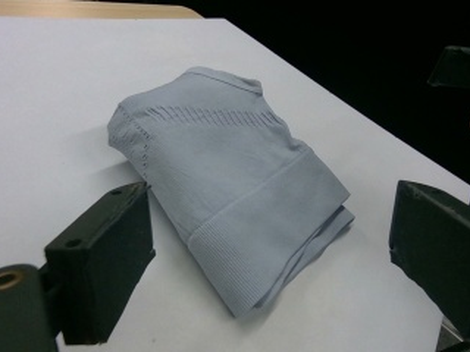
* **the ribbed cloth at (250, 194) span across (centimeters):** 17.2
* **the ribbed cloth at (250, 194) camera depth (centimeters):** 23.0
